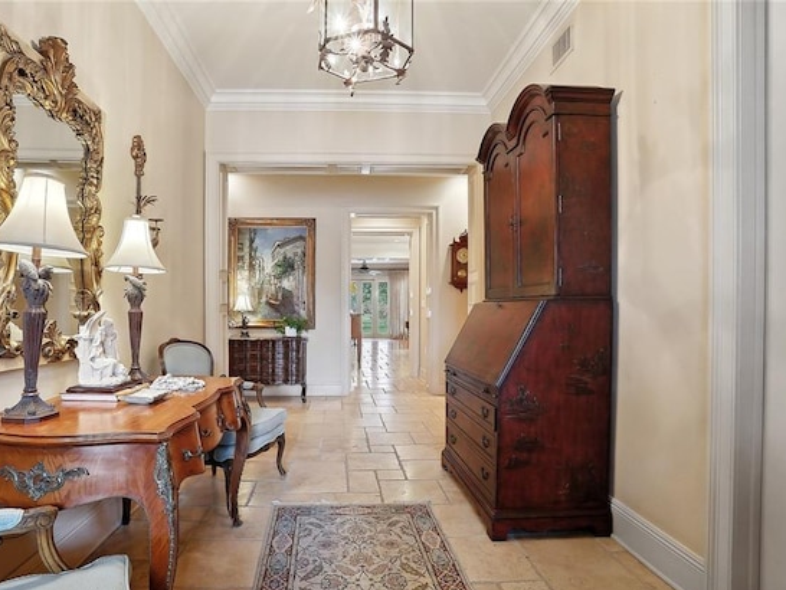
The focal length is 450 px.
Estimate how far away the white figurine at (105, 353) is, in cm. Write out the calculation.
Edges: (102, 310), (102, 387)
Real size ≈ 31.8 cm
Apparent size = 387 - 310 = 77 px
Depth = focal length · real size / apparent size = 450 · 31.8 / 77 = 185.8 cm
